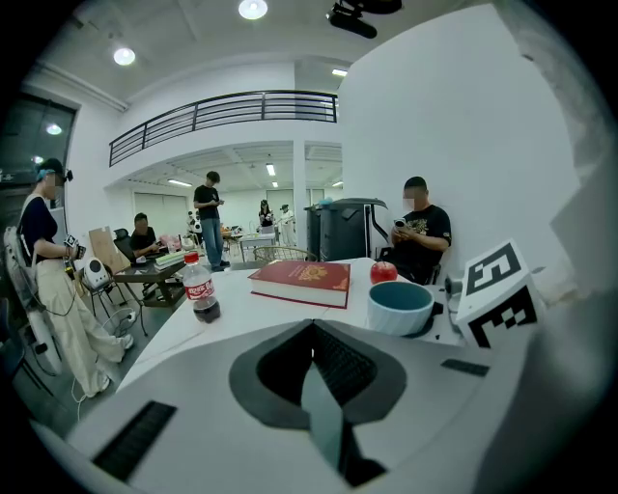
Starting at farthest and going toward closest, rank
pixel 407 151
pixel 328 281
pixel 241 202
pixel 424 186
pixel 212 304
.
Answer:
pixel 241 202
pixel 407 151
pixel 424 186
pixel 328 281
pixel 212 304

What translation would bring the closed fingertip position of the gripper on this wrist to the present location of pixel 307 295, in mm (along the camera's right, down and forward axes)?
(-13, 67, 242)

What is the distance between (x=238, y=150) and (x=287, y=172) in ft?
6.116

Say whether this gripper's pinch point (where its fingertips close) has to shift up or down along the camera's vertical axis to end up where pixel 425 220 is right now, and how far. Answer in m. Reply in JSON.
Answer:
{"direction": "up", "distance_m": 0.254}

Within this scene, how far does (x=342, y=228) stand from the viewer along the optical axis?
1.316m

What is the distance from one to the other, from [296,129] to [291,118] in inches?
16.15

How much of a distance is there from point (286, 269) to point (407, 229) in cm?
89.9

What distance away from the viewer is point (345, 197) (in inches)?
103.24

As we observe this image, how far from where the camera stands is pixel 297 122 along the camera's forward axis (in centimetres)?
229.3

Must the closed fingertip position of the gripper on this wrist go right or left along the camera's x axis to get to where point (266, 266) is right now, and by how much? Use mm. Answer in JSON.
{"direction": "left", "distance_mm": 152}

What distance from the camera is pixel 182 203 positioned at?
15.360ft

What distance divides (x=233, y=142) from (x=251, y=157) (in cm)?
117.4

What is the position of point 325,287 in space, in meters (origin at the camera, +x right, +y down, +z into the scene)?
(0.039, 0.095, 0.341)

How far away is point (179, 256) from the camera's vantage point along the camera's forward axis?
99.9 centimetres

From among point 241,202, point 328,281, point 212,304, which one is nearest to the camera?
point 212,304

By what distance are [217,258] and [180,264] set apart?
1.594 m

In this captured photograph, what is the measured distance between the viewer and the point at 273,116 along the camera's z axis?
2319 millimetres

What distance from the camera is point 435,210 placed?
2.851 ft

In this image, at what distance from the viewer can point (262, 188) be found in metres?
5.228

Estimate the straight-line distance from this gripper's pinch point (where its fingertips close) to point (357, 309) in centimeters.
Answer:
26.0

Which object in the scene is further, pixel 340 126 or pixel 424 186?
pixel 340 126

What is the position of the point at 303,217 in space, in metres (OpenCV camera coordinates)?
(-0.116, -0.586, 2.806)

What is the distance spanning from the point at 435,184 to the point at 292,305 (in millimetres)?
1413

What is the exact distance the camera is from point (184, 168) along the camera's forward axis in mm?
2950

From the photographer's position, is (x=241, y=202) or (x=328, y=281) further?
(x=241, y=202)

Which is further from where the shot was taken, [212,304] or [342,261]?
[342,261]

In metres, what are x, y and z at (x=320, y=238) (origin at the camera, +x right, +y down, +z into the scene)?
(0.151, -0.126, 2.087)
